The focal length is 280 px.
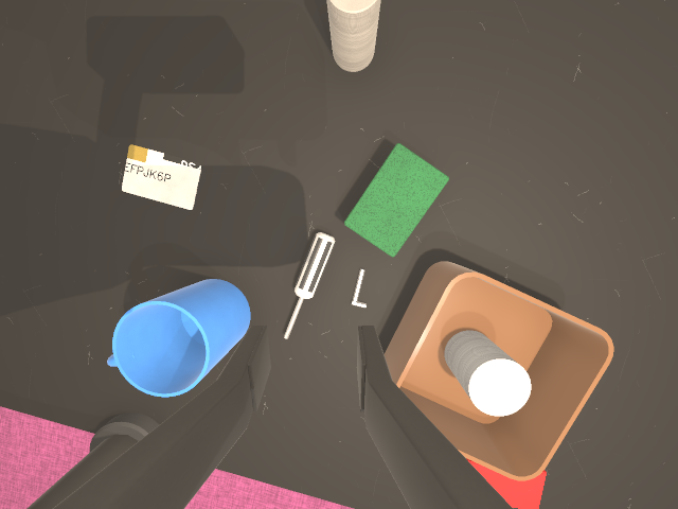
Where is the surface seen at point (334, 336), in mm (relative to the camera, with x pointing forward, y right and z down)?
(334, -6, 97)

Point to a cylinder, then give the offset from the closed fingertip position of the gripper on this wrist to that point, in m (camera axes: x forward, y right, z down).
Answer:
(487, 373), offset (0.145, 0.145, 0.072)

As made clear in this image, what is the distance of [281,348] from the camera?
33.9 centimetres

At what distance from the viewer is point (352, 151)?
311 millimetres

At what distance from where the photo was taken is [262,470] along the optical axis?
357 millimetres

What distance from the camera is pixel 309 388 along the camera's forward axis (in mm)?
342

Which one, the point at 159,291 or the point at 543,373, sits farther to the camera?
the point at 159,291

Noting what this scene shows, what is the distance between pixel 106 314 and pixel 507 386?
17.60 inches

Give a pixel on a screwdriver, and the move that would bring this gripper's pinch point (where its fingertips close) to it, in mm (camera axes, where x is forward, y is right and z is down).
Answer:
(311, 271), offset (193, -19, -17)

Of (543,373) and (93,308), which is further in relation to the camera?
(93,308)

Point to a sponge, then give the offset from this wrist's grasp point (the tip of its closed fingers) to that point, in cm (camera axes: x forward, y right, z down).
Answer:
[396,199], offset (16.3, 6.6, -8.9)

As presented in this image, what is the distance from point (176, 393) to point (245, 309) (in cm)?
10.3

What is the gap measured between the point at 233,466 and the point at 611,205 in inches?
21.08

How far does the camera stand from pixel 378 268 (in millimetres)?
323

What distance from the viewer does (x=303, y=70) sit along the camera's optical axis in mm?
304

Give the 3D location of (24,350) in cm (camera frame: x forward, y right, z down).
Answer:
(35.5, -39.3, 12.0)

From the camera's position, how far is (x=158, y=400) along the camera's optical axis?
354mm

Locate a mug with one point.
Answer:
(175, 341)

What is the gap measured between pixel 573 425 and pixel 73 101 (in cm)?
68.4

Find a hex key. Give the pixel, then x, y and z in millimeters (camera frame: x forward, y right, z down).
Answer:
(358, 290), at (322, 22, 40)

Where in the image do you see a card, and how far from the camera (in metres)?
(161, 177), 0.323 metres

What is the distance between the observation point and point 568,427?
10.09 inches
